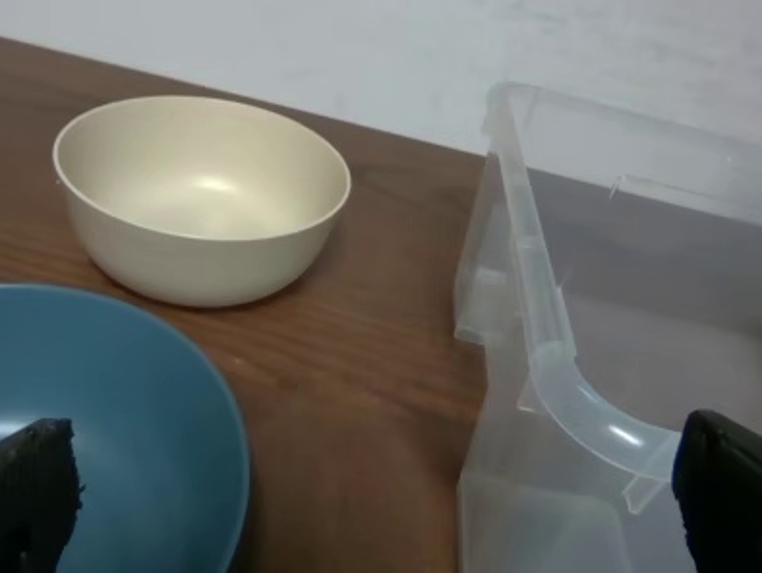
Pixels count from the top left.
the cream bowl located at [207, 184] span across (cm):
15
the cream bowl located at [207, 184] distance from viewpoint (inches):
17
